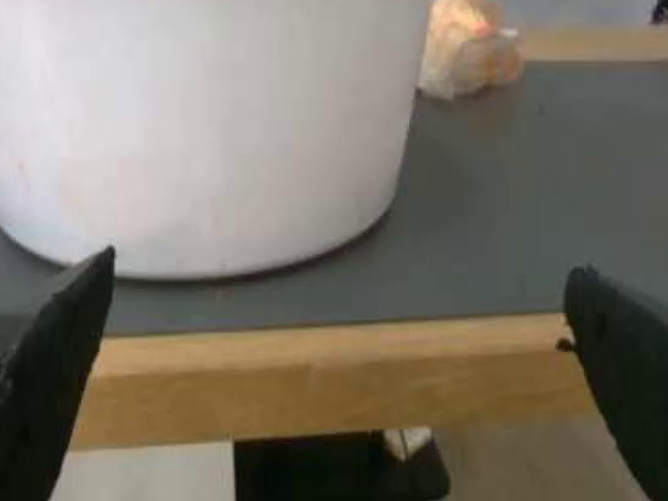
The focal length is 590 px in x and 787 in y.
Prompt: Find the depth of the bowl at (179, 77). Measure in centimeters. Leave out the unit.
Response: 19.0

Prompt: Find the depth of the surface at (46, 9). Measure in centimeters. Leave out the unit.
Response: 18.0

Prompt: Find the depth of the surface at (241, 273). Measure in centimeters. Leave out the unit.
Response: 23.3

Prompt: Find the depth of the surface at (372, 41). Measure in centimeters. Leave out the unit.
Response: 22.2

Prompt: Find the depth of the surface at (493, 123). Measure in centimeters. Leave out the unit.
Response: 42.3

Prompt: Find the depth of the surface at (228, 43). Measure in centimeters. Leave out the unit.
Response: 19.0

